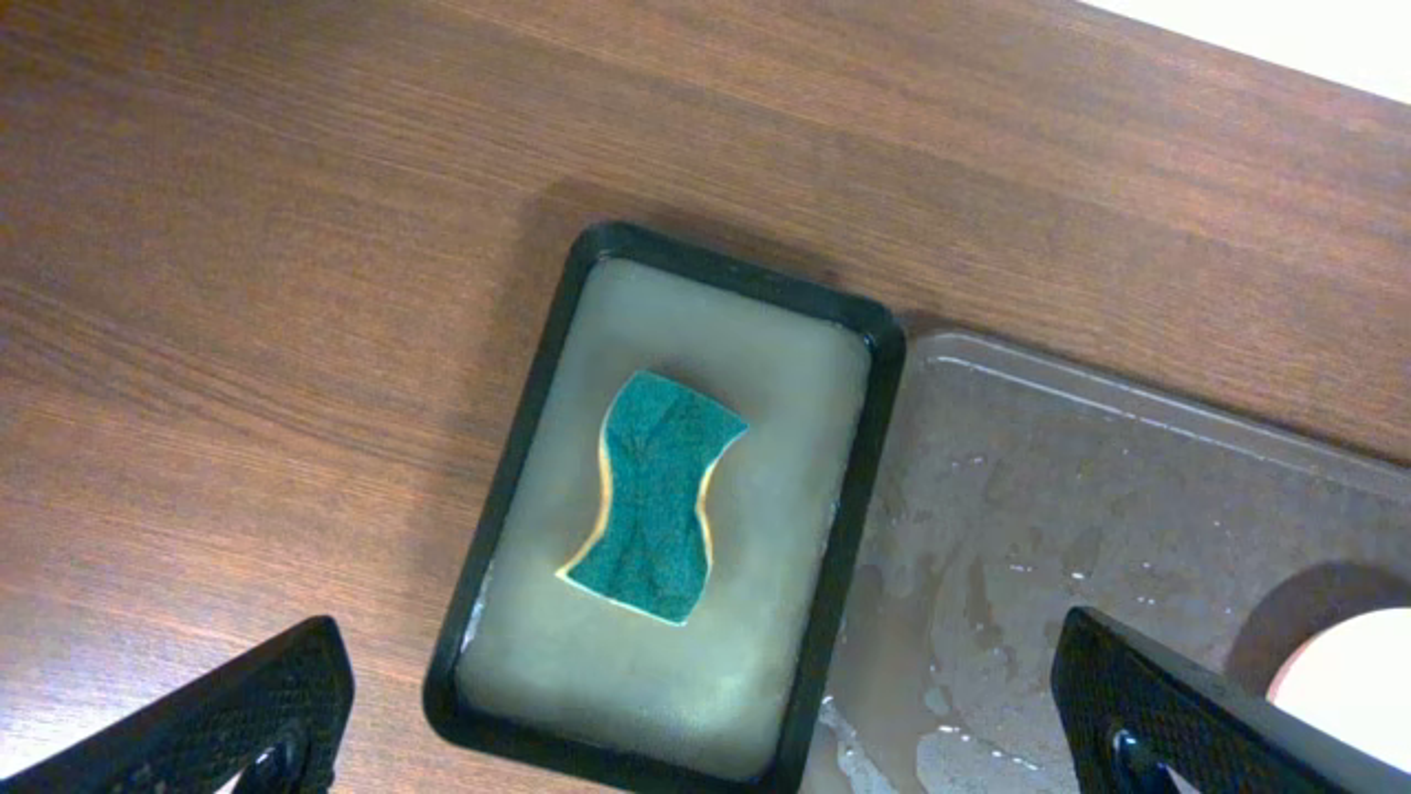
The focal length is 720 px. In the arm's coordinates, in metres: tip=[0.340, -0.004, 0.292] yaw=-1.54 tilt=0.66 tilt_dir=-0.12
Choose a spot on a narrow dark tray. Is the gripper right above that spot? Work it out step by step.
Narrow dark tray: pixel (472, 728)
Going straight down, the gripper lands at: (643, 569)
Gap right in the image ≈ -0.081 m
Gap up in the image ≈ -0.079 m
Image right, in the arm's axes = (cos(yaw), sin(yaw)) = (cos(-1.54), sin(-1.54)) = (0.031, -1.000)
Image up, in the arm's axes = (-sin(yaw), cos(yaw)) = (1.000, 0.031)
Move = gap right × image right + gap up × image up = -0.081 × (0.031, -1.000) + (-0.079) × (1.000, 0.031) = (-0.082, 0.079) m
Target = tip + move = (0.340, -0.004) + (-0.082, 0.079) = (0.258, 0.075) m
Length of the move = √((-0.082)² + 0.079²) = 0.114 m
Lined up (within 0.02 m)? 0.114 ≥ 0.02, so no
